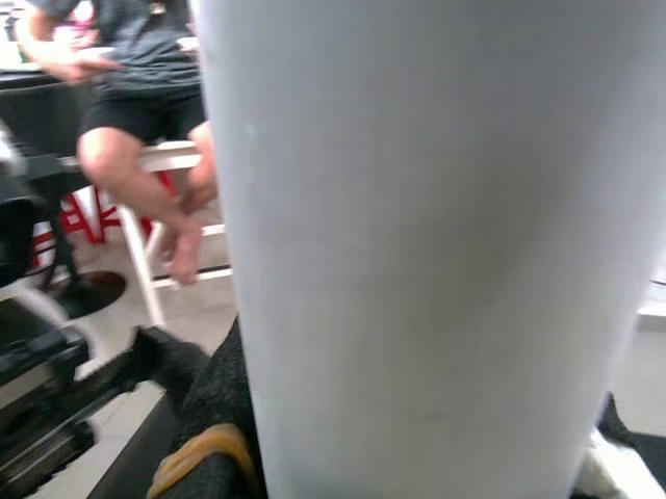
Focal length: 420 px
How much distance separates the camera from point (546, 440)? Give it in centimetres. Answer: The depth is 6.2 centimetres.
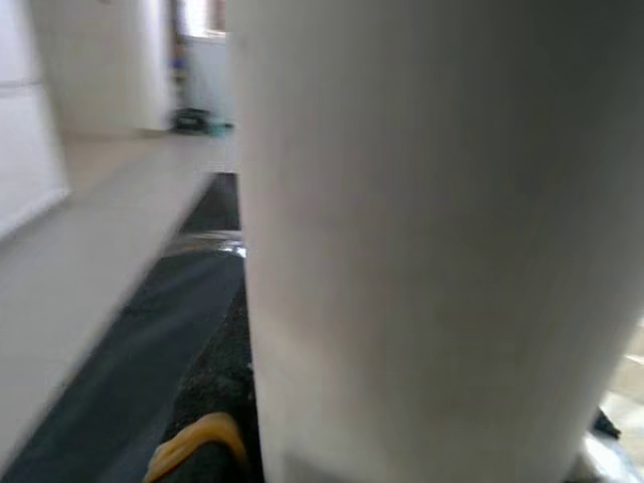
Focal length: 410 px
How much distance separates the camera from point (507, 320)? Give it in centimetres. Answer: The depth is 4.9 centimetres.
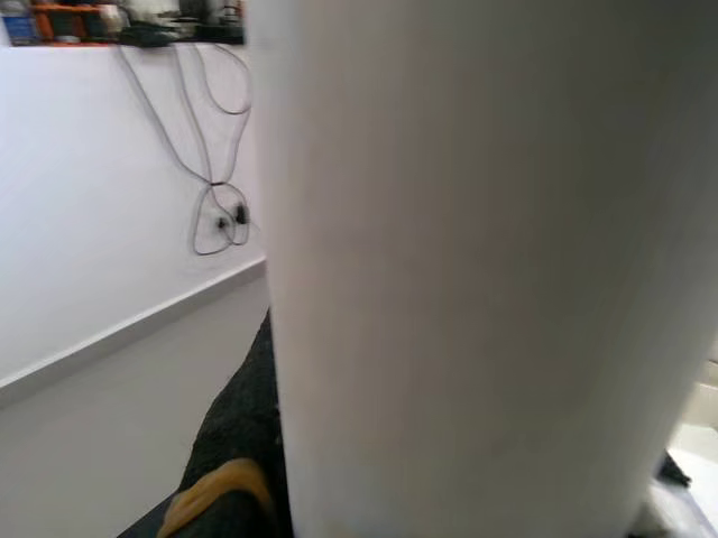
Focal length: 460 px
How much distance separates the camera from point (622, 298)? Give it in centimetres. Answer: The depth is 4.8 centimetres.
